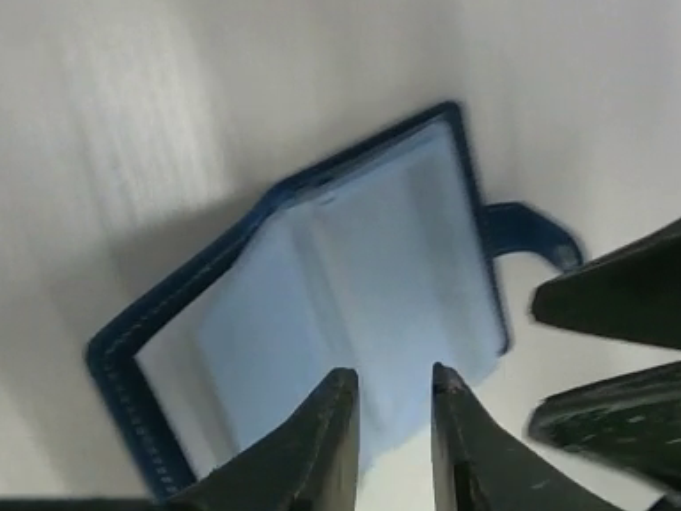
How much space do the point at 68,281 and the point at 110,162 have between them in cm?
3.1

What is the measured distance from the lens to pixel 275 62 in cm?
20.0

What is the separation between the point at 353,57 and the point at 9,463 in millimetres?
148

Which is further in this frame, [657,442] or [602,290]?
[602,290]

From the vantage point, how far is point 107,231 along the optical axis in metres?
0.18

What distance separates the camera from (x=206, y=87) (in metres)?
0.19

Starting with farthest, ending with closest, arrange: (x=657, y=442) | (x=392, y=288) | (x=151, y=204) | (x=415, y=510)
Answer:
(x=415, y=510) → (x=392, y=288) → (x=151, y=204) → (x=657, y=442)

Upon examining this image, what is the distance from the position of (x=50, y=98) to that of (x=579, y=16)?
20.1 centimetres

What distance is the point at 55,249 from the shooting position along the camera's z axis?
174 millimetres

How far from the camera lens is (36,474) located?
180 millimetres

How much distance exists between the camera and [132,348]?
0.15 metres

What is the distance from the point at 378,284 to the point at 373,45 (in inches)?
2.93

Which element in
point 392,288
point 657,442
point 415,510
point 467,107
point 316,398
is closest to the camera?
point 316,398

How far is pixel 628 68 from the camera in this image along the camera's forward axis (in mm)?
297

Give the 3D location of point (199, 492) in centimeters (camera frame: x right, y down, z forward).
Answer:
(-1.7, 2.8, 8.2)

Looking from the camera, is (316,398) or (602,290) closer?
(316,398)

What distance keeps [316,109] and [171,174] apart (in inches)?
1.93

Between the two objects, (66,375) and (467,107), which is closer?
(66,375)

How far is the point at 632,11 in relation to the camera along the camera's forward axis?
291mm

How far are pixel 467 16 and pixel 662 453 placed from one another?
0.15m

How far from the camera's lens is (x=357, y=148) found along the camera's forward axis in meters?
0.22

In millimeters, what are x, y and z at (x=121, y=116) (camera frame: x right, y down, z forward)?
(-54, -34, 178)

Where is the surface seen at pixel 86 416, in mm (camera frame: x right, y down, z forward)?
(-67, 42, 185)
